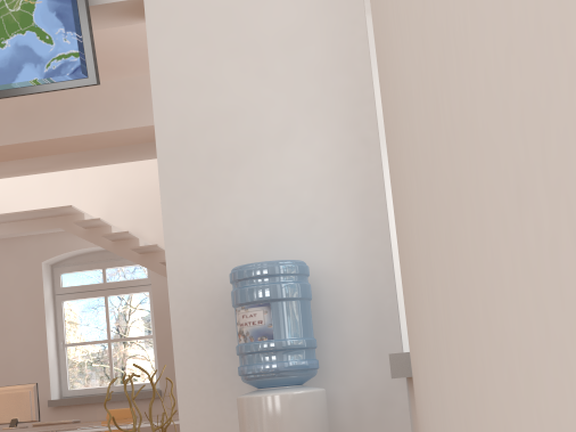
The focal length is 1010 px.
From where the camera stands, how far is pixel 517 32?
446 millimetres

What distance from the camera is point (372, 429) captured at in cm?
483

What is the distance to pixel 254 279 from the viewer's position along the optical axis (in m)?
4.57

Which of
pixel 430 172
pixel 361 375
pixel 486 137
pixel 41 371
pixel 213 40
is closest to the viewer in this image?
pixel 486 137

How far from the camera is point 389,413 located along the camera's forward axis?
190 inches

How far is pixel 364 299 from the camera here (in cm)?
493

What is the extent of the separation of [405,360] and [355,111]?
2063mm

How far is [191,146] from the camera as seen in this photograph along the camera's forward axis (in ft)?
16.9

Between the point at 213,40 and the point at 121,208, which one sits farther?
the point at 121,208

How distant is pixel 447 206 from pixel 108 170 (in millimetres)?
11140

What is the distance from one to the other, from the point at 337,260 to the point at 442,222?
393 centimetres

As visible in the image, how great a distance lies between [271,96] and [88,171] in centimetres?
711

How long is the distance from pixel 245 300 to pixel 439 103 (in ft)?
12.2

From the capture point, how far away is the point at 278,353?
4.50 meters

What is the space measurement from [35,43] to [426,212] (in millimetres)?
4210

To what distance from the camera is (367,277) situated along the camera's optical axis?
4949 mm

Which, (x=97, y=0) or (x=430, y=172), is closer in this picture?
(x=430, y=172)

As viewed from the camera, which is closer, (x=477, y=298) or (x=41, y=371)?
(x=477, y=298)

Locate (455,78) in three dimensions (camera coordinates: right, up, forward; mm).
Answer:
(120, 98, 743)

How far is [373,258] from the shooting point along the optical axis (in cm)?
496

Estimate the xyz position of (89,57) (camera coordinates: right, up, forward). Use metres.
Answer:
(-1.02, 0.81, 5.16)

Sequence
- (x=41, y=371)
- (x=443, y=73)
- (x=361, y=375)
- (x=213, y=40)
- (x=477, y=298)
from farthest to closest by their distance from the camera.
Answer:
(x=41, y=371) → (x=213, y=40) → (x=361, y=375) → (x=443, y=73) → (x=477, y=298)

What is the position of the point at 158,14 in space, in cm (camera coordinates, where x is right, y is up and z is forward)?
(-67, 105, 527)
